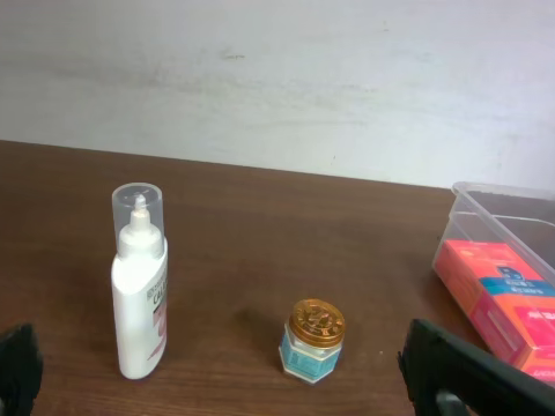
Query: Taking the small gold-lidded jar as the fixed target, in which direction, right or left, must the container at 537,261 travel within the frame?
A: left
B: right
Result: A
Query: which is farther from the gripper fingertips, the white bottle or the orange box at 531,325?
A: the orange box
B: the white bottle
Result: A
Query: If the gripper moves 3 in straight forward, do its fingertips overshoot the position level with the container at 537,261?
A: No
B: Yes
Result: A
Query: Which way in the image, up or down, should the robot move the orange box at 531,325 to put it at the container at 537,261?
A: up
B: down
Result: A
Query: Down or up in the image: which way moves the gripper away from the small gold-lidded jar?
A: up
B: down
Result: A
